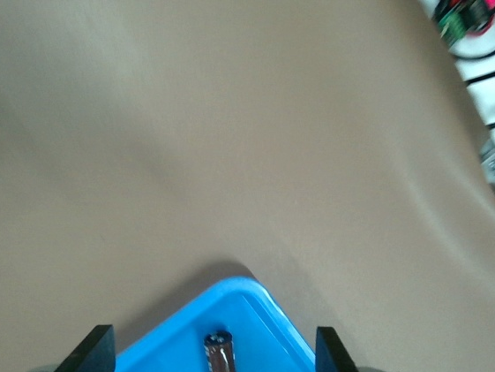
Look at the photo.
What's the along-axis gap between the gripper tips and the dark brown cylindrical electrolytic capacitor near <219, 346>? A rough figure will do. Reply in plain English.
About 0.15 m along the axis.

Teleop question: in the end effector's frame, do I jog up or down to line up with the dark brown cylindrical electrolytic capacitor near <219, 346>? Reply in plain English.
The gripper should go down.

